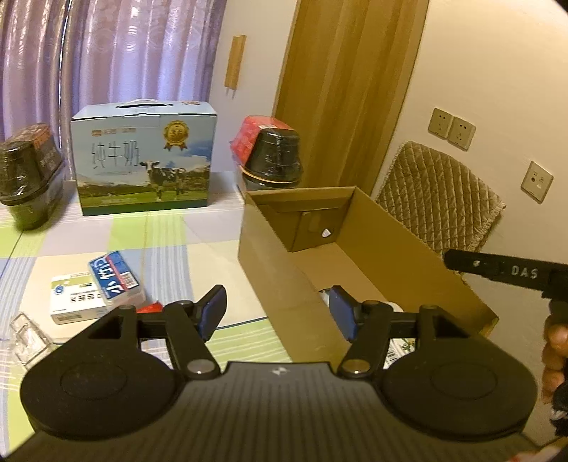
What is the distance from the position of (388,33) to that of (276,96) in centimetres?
45.0

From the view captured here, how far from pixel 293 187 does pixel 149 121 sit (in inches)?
12.17

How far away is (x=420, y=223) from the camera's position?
773 mm

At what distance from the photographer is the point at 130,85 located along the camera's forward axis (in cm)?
104.9

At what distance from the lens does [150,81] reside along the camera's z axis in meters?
1.082

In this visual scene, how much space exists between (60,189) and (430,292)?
2.426 feet

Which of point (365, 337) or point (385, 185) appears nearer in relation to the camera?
point (365, 337)

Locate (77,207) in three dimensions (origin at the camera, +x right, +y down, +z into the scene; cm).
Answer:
(-43.2, -4.0, 44.4)

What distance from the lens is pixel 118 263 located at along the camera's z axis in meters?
0.303

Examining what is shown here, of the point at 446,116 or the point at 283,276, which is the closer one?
the point at 283,276

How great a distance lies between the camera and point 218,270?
1.366ft

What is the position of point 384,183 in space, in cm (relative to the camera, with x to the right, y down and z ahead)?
(37.7, -15.3, 89.7)

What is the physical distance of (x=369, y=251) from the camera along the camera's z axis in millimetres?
457

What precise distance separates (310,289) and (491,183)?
0.718 m

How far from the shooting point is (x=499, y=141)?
545 mm

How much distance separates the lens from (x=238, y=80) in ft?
2.861

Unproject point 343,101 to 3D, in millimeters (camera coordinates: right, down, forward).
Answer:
(195, -382, 731)

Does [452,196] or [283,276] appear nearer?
[283,276]

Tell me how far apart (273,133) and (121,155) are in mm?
291

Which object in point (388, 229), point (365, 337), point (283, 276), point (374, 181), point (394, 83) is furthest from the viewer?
point (374, 181)

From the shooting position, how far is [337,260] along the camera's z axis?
1.624 ft

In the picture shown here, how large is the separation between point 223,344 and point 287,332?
0.083 m

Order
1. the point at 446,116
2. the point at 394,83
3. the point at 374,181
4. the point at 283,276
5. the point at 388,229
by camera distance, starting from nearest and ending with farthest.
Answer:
the point at 283,276, the point at 388,229, the point at 446,116, the point at 394,83, the point at 374,181
